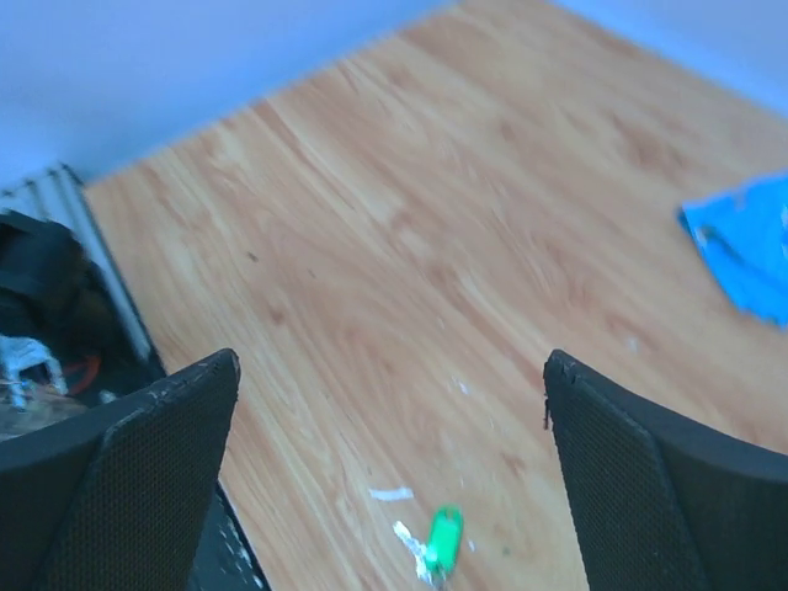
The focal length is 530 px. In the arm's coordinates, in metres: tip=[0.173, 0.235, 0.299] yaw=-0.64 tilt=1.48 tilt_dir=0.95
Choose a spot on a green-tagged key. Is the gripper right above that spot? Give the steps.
Green-tagged key: at (447, 526)
Where the gripper would land: (444, 545)
Gap right in the picture ~ 0.003 m
Gap up in the picture ~ 0.013 m
Picture right, in the arm's axes = (cos(yaw), sin(yaw)) = (cos(-0.64), sin(-0.64)) = (0.802, -0.597)
Picture up, in the arm's axes = (-sin(yaw), cos(yaw)) = (0.597, 0.802)
Move = gap right * picture right + gap up * picture up = 0.003 * (0.802, -0.597) + 0.013 * (0.597, 0.802) = (0.010, 0.009) m
Target = tip + move = (0.173, 0.235) + (0.010, 0.009) = (0.183, 0.244) m
Length of the move = sqrt(0.010**2 + 0.009**2) = 0.013 m
Lined up (within 0.02 m)? 0.013 < 0.02, so yes
